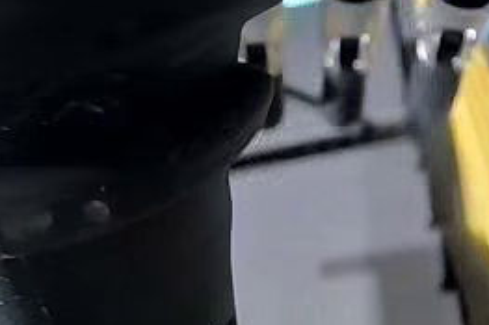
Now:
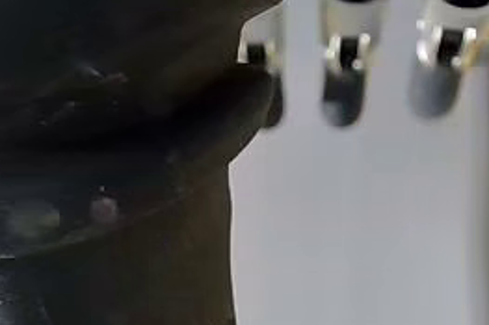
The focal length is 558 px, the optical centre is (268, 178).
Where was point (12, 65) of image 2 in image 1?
on the gripper
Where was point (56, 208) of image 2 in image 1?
on the gripper
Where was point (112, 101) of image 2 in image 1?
on the gripper
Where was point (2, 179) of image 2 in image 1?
on the gripper
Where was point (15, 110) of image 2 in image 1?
on the gripper
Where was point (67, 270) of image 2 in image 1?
on the gripper
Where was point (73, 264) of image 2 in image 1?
on the gripper
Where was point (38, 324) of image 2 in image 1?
on the gripper
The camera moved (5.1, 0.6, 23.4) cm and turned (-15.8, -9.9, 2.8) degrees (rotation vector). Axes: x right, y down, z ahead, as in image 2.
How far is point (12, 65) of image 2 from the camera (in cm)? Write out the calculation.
Same point in image 1: it moves with the camera, so can't triangulate
Depth by eye ~ 5.9 cm
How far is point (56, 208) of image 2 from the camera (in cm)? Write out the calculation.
Same point in image 1: it moves with the camera, so can't triangulate
Depth by eye ~ 6.2 cm
